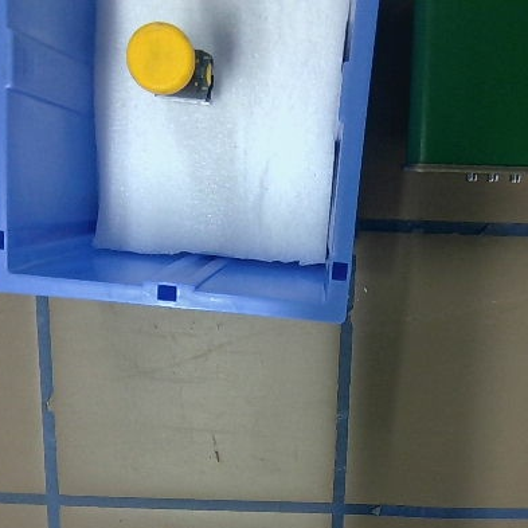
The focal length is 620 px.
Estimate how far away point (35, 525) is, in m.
0.521
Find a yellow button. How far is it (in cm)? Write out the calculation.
Pixel: (163, 59)
Edges: (127, 54), (211, 65)
Span in the image = sqrt((211 - 127)**2 + (65 - 54)**2) = 85 px
Physical span ~ 5.2 cm
Distance from the camera = focal length * physical span / span in the image = 620 * 5.2 / 85 = 37.9 cm
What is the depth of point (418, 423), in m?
0.503
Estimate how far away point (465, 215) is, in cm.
46.8
